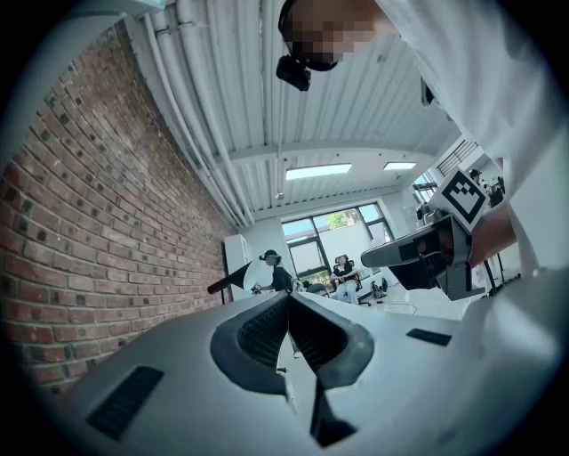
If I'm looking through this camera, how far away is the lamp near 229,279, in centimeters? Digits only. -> 56.7
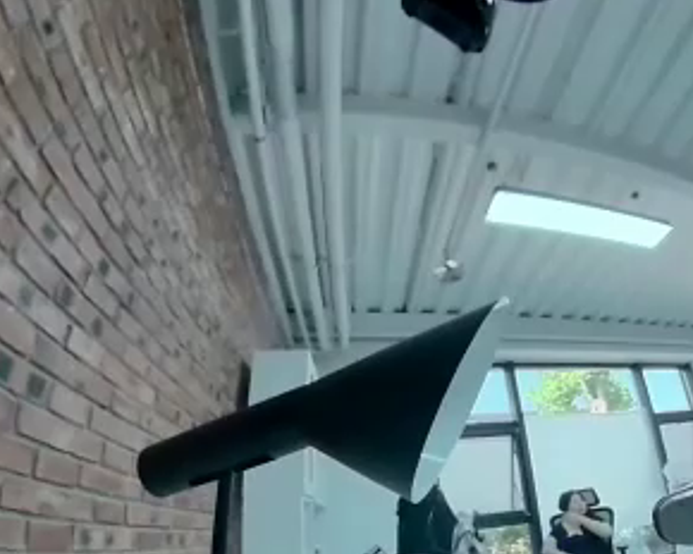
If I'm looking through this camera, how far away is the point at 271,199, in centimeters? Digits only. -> 176.7
